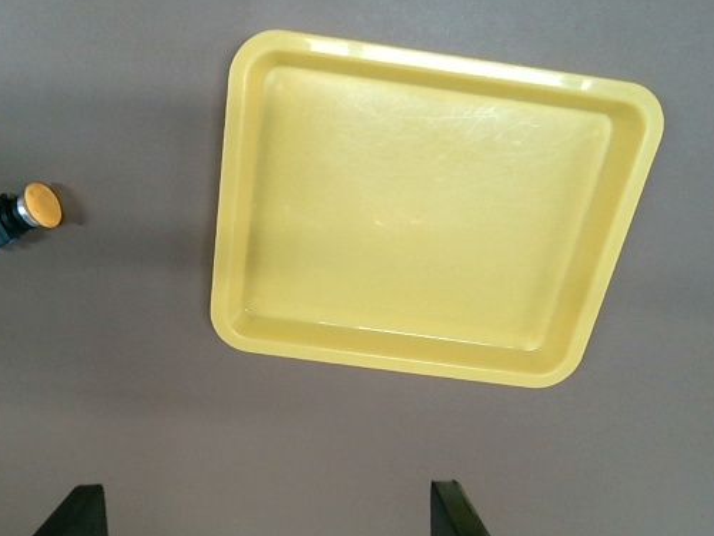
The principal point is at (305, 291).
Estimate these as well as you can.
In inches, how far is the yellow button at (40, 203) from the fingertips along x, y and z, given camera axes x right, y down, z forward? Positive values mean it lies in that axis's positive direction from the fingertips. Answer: (-8.1, -5.2, 11.3)
